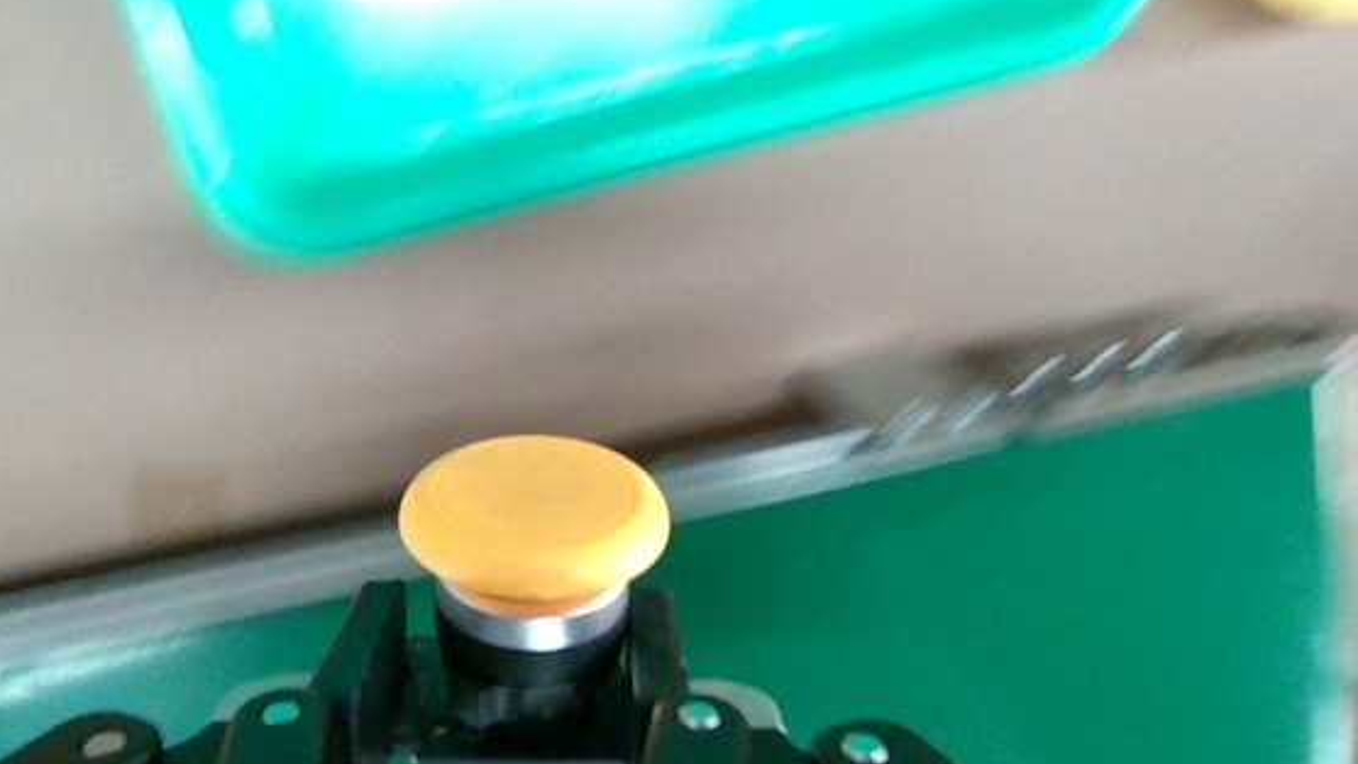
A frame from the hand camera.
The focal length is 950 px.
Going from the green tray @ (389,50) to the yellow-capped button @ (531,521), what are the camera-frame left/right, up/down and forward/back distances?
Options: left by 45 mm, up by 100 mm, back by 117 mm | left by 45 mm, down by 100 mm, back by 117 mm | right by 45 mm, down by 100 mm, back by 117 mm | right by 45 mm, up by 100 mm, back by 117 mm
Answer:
right by 45 mm, down by 100 mm, back by 117 mm
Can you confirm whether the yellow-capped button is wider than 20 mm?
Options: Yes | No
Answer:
Yes
